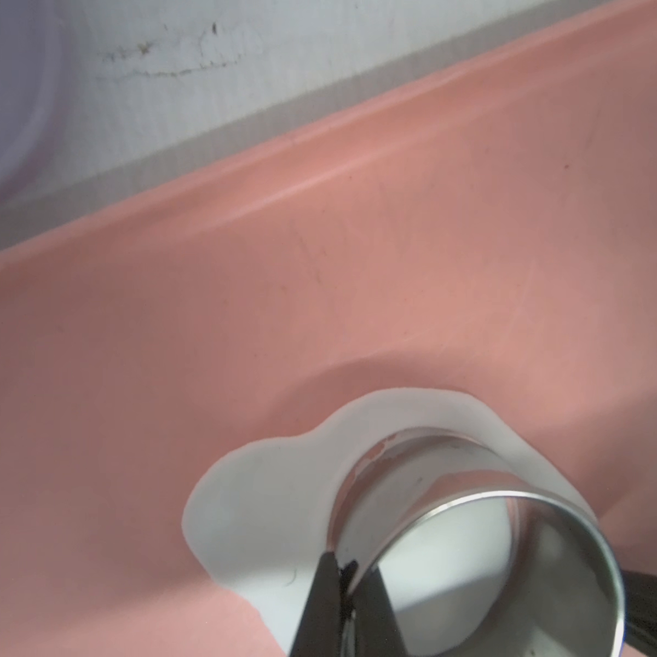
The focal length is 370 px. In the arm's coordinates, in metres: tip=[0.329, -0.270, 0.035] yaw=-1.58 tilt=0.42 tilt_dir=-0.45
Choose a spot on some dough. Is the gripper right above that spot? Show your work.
Dough: at (263, 500)
Where the gripper would land: (309, 512)
Offset right in the picture ~ -0.015 m
Offset up in the picture ~ 0.005 m
Picture right, in the arm's axes = (cos(yaw), sin(yaw)) = (cos(-1.58), sin(-1.58)) = (-0.009, -1.000)
Picture up, in the arm's axes = (-sin(yaw), cos(yaw)) = (1.000, -0.009)
Move = offset right * picture right + offset up * picture up = -0.015 * (-0.009, -1.000) + 0.005 * (1.000, -0.009) = (0.005, 0.015) m
Goal = tip + move = (0.329, -0.270) + (0.005, 0.015) = (0.334, -0.255) m
Distance to move = sqrt(0.005**2 + 0.015**2) = 0.016 m
Lined up (within 0.02 m)? 0.016 < 0.02, so yes
